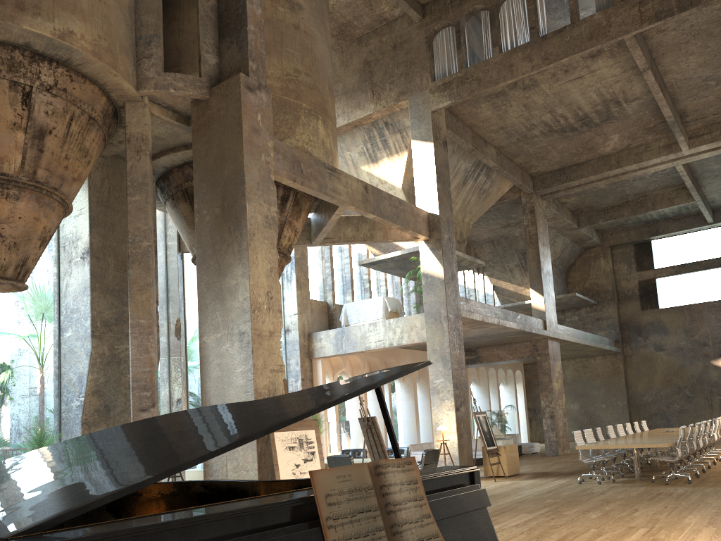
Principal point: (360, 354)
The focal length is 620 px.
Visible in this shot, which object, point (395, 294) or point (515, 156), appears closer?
point (515, 156)

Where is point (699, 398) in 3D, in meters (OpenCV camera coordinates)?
(14.26, 1.86, 26.03)

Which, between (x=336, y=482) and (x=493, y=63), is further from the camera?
(x=493, y=63)

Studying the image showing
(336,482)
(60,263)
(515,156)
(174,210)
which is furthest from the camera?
(515,156)

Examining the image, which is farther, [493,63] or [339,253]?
[339,253]

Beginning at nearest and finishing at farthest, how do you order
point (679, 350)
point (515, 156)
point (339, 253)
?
1. point (515, 156)
2. point (679, 350)
3. point (339, 253)

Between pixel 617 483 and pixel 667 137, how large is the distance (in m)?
12.0

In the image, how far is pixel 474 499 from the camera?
68.2 inches

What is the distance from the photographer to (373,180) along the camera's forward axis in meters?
17.4

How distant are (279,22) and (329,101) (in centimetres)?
168

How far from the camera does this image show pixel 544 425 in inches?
797

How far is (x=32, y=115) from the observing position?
8.00 m

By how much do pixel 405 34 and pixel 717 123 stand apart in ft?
31.3

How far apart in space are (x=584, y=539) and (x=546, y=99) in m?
12.6

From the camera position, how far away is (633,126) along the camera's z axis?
1765 cm

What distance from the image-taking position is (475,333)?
18.1m

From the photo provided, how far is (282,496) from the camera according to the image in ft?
4.40

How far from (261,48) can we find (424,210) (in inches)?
256

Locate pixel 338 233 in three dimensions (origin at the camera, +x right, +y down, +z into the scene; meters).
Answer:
(-0.52, -2.85, 14.60)

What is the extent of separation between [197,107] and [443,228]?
704cm

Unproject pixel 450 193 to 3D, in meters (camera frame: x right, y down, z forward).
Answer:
(2.21, -3.95, 15.22)

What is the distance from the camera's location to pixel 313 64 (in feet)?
38.8

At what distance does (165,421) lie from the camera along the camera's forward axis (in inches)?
78.0
